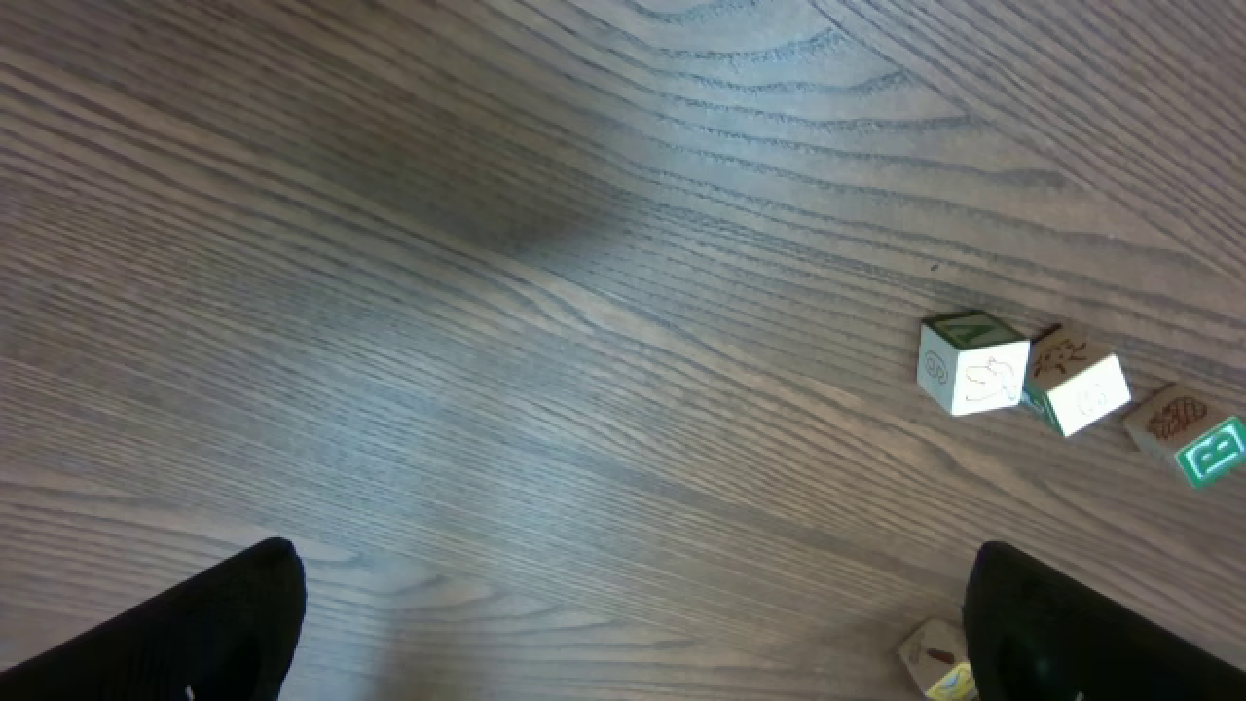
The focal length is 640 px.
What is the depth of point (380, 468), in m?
0.273
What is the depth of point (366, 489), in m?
0.277
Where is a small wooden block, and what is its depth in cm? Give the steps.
Pixel: (1075, 376)
Opposite edges: (1044, 337), (1093, 419)
Apparent size = sqrt((1093 - 1044)^2 + (419 - 337)^2) = 96 px
Physical size ≈ 3.9 cm
Distance from the camera = focal length * physical size / apparent size = 640 * 3.9 / 96 = 26.0 cm
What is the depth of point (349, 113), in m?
0.209
